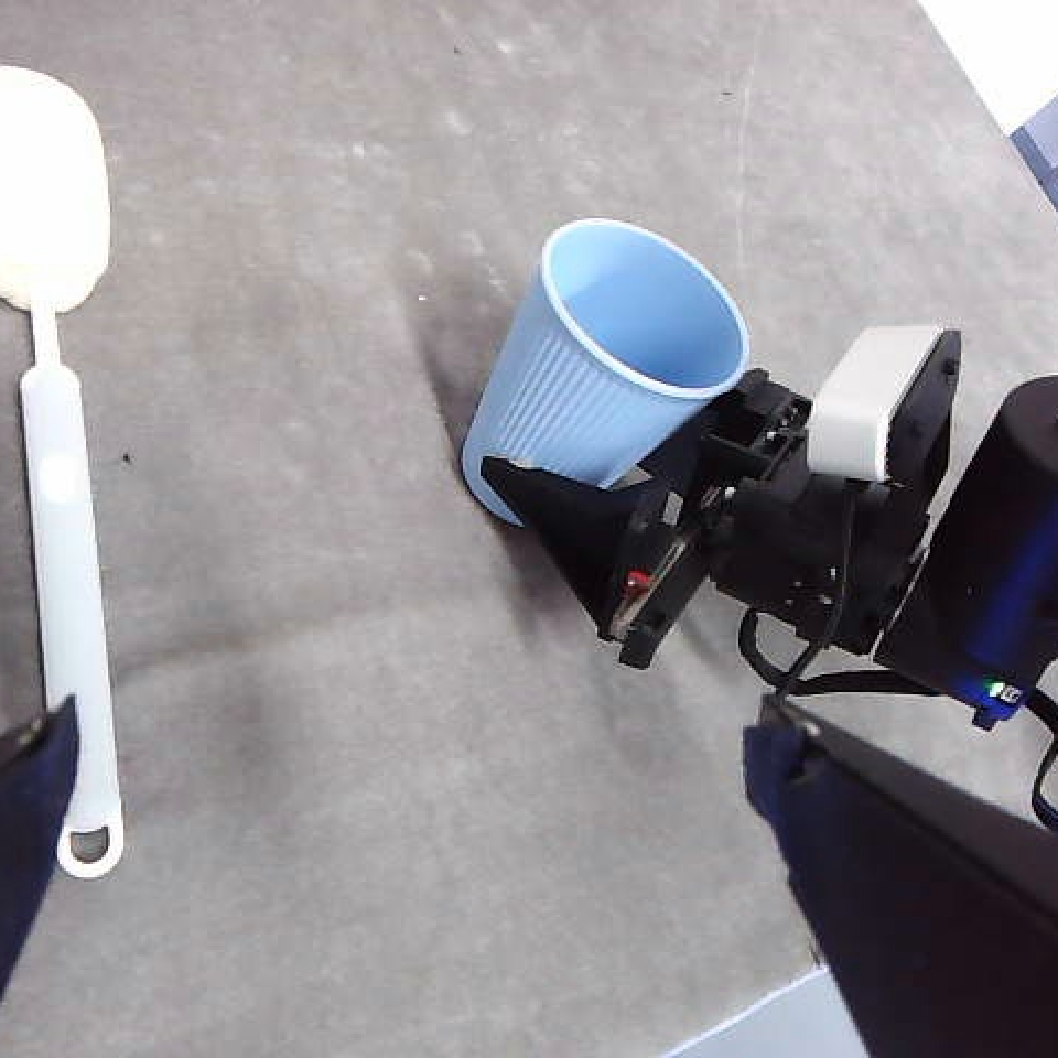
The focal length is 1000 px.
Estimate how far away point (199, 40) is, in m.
0.480
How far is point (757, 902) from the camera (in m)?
0.398
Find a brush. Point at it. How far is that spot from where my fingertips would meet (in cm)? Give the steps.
Where the fingertips would meet: at (417, 732), depth ≈ 13.3 cm
Brush: at (60, 549), depth ≈ 31.5 cm
Forward = object depth - fingertip depth = 31.5 - 13.3 = 18.2 cm
Right of the fingertips ≈ -11.2 cm
Down from the fingertips ≈ -2.1 cm
Total distance = √(forward² + right² + down²) = √(18.2² + (-11.2)² + (-2.1)²) = 21.5 cm
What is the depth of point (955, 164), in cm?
82.3
